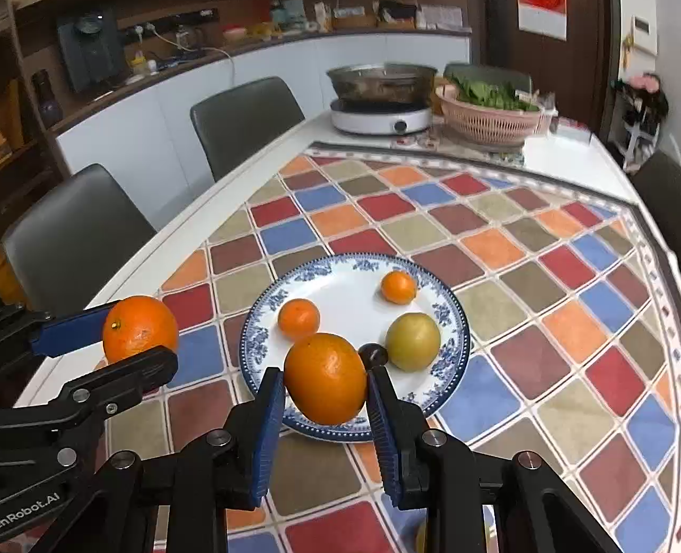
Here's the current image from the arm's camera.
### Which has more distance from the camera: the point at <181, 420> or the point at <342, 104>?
The point at <342, 104>.

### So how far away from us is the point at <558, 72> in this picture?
144.6 centimetres.

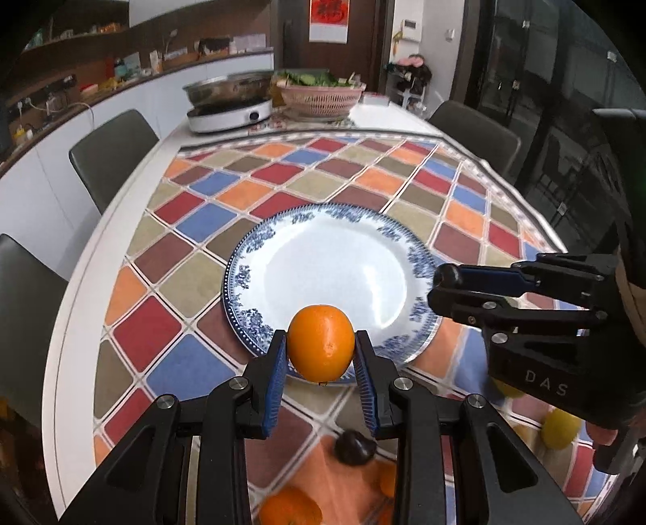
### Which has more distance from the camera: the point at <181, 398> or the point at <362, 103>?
The point at <362, 103>.

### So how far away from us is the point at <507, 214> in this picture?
35.6 centimetres.

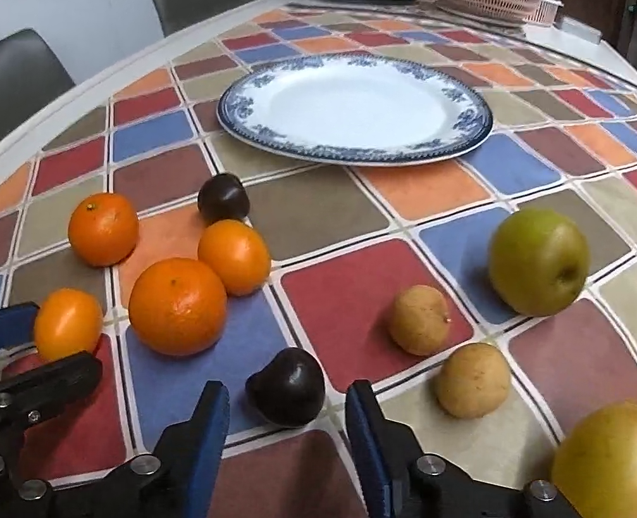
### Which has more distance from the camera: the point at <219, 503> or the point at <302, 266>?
The point at <302, 266>.

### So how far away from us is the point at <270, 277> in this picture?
18.3 centimetres.

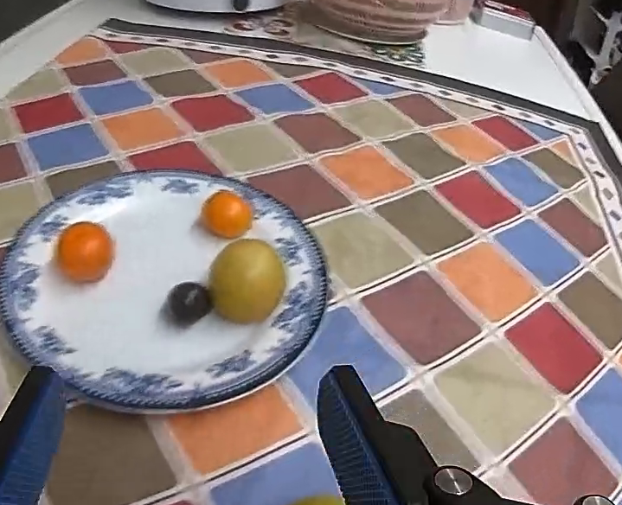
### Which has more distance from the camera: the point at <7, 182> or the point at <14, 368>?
The point at <7, 182>.

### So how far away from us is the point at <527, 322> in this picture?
37.1 centimetres.

